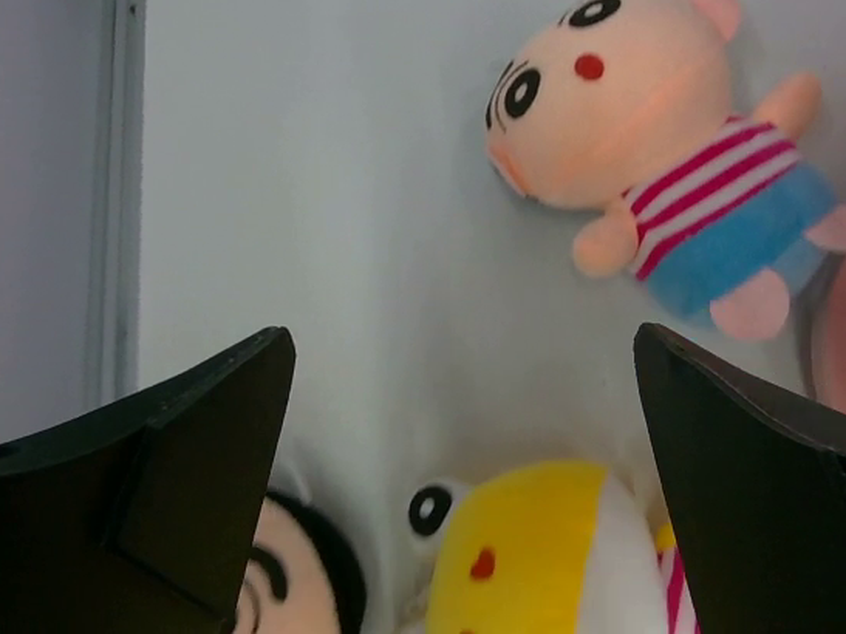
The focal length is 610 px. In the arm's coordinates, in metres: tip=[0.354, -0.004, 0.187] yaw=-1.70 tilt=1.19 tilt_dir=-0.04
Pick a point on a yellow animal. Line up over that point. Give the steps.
Yellow animal: pixel (545, 549)
Spot straight below the gripper: (541, 400)
Offset right in the picture ≈ 0.008 m
Offset up in the picture ≈ -0.059 m
Picture right, in the arm's axes = (cos(yaw), sin(yaw)) = (cos(-1.70), sin(-1.70)) = (-0.129, -0.992)
Picture up, in the arm's axes = (-sin(yaw), cos(yaw)) = (0.992, -0.129)
Move = offset right × picture right + offset up × picture up = 0.008 × (-0.129, -0.992) + (-0.059) × (0.992, -0.129) = (-0.060, 0.000) m
New position = tip + move = (0.354, -0.004) + (-0.060, 0.000) = (0.294, -0.004) m
Distance to move = √((-0.060)² + 0.000²) = 0.060 m
Lined up to begin with (within 0.02 m)? 0.060 ≥ 0.02, so no
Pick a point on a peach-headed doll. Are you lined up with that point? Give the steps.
Peach-headed doll: pixel (613, 119)
Spot straight below the gripper: (541, 400)
Offset right in the picture ≈ 0.043 m
Offset up in the picture ≈ 0.102 m
Picture right, in the arm's axes = (cos(yaw), sin(yaw)) = (cos(-1.70), sin(-1.70)) = (-0.129, -0.992)
Picture up, in the arm's axes = (-sin(yaw), cos(yaw)) = (0.992, -0.129)
Move = offset right × picture right + offset up × picture up = 0.043 × (-0.129, -0.992) + 0.102 × (0.992, -0.129) = (0.096, -0.056) m
New position = tip + move = (0.354, -0.004) + (0.096, -0.056) = (0.450, -0.060) m
Distance to move = √(0.096² + (-0.056)²) = 0.111 m
Lined up (within 0.02 m)? 0.111 ≥ 0.02, so no
